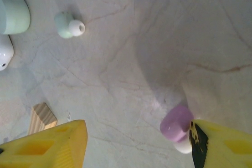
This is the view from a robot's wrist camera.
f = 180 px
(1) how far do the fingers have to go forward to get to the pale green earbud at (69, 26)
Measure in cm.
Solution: roughly 6.6 cm
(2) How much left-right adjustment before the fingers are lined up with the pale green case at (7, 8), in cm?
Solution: 12.3 cm to the left
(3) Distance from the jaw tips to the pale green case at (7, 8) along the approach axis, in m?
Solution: roughly 0.105 m
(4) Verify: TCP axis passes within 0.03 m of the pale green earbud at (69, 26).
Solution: nope
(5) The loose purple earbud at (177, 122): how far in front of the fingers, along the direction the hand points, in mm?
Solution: roughly 5 mm
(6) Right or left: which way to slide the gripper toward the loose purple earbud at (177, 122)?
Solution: right
